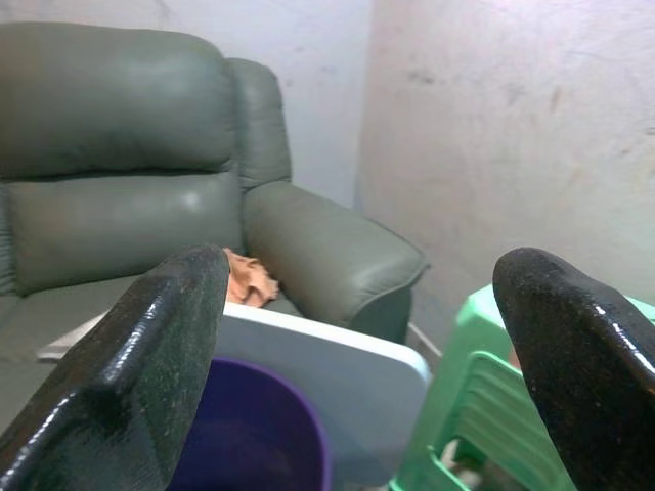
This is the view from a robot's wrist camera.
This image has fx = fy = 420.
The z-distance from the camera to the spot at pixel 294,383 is 49 cm.
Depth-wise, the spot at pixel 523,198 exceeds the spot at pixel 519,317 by 83 cm.
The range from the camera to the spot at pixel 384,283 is 79 cm.
